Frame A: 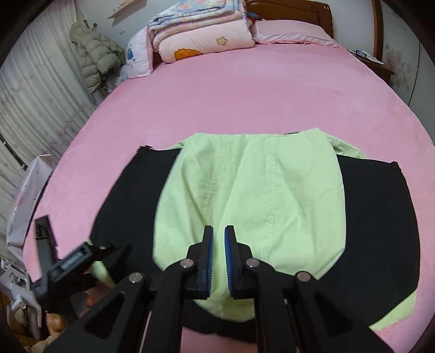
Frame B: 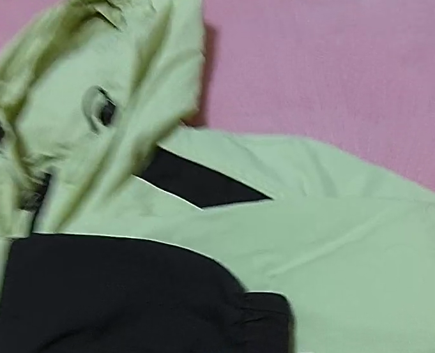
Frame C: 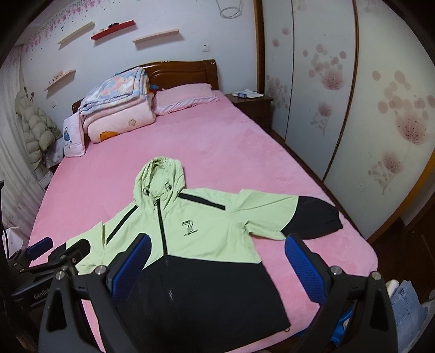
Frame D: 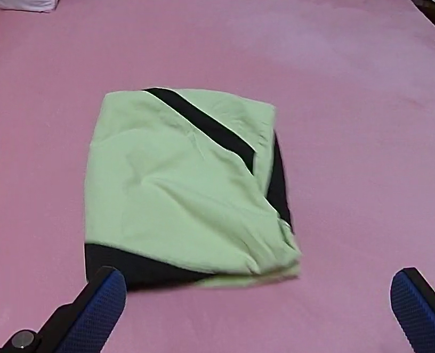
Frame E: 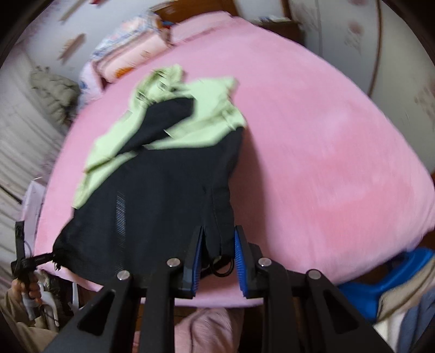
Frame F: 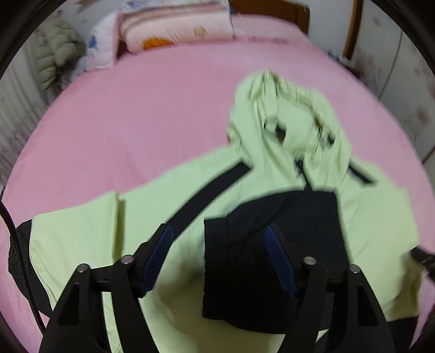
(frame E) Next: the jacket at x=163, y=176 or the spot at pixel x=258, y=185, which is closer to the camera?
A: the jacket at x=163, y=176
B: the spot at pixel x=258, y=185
B
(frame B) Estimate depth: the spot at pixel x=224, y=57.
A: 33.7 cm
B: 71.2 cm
A
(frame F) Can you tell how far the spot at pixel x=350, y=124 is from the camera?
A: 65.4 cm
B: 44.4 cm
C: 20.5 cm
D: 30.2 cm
D
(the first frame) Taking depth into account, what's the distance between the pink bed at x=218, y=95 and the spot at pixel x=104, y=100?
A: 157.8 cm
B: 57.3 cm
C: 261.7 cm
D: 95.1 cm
D
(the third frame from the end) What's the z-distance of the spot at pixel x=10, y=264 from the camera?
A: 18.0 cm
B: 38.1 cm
B
